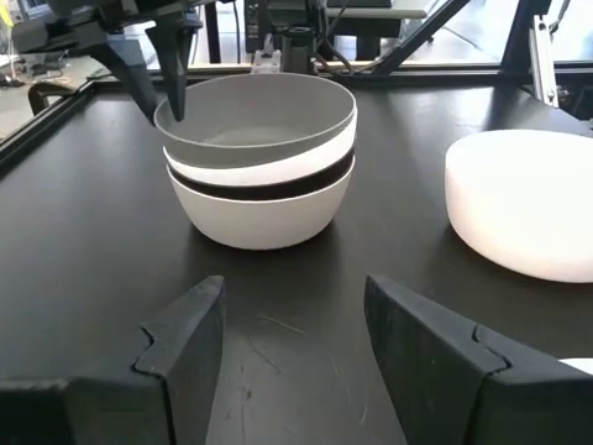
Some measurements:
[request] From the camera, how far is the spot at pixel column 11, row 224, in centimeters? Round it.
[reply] Roughly 36 centimeters.
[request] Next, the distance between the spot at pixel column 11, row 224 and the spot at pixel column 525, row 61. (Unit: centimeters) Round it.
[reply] Straight line: 77 centimeters.
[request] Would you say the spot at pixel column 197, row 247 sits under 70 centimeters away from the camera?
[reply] yes
